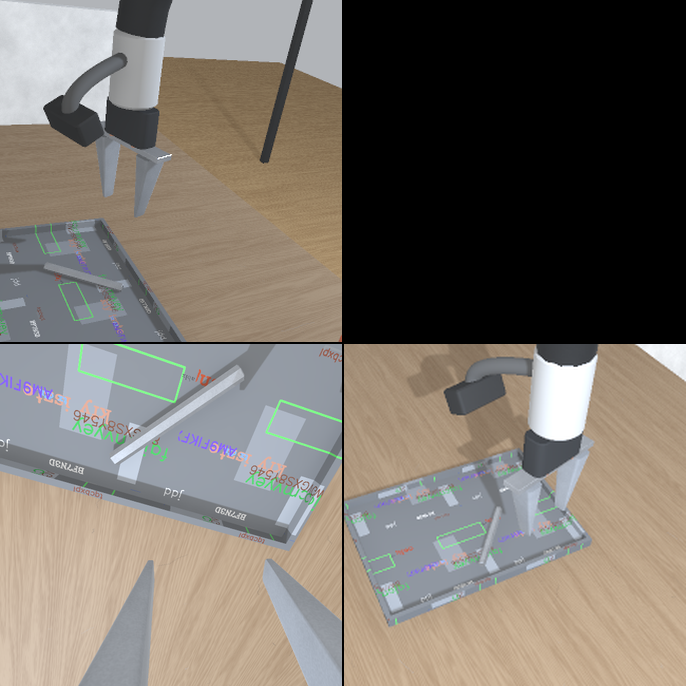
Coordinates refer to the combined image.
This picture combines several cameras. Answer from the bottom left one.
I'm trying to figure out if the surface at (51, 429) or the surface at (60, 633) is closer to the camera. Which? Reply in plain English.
The surface at (51, 429), I think.

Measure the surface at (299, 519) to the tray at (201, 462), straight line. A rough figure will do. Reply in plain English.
~0.07 m

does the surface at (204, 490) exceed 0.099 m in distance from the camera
Yes

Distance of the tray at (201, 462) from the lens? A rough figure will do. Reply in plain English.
Depth: 0.17 m.

